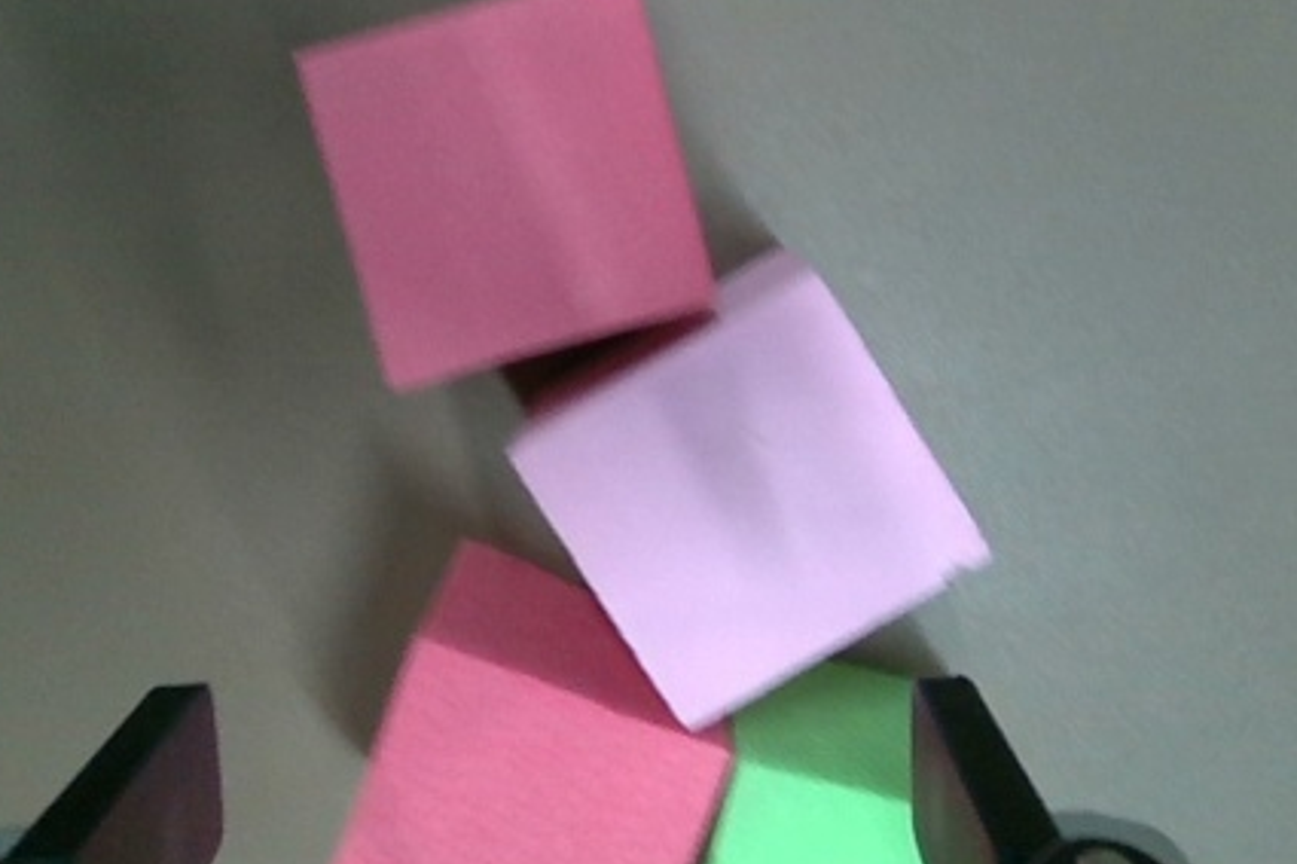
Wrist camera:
Can the hand, opened 3 cm, get around the pale pink block at (749,502)? Write 1 for yes and 0 for no.
Answer:
0
What's the range from the camera to the pale pink block at (749,502) (centimetres)?
Answer:
20.4 cm.
